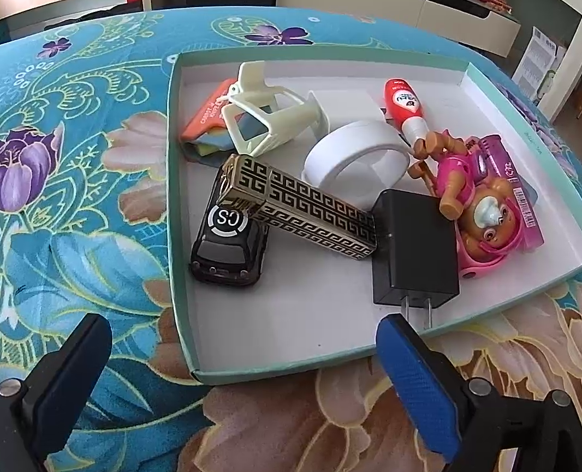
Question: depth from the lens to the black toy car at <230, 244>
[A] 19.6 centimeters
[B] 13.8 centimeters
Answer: [B]

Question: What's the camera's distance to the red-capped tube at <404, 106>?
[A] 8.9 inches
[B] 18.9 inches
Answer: [A]

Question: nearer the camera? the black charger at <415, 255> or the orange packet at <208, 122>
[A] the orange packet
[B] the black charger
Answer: [B]

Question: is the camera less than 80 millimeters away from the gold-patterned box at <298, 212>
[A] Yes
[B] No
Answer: [B]

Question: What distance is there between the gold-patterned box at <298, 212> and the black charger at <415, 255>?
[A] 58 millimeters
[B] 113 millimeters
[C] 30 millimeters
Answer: [A]

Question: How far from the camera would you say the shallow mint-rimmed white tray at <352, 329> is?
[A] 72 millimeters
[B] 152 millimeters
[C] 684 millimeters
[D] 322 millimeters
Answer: [B]

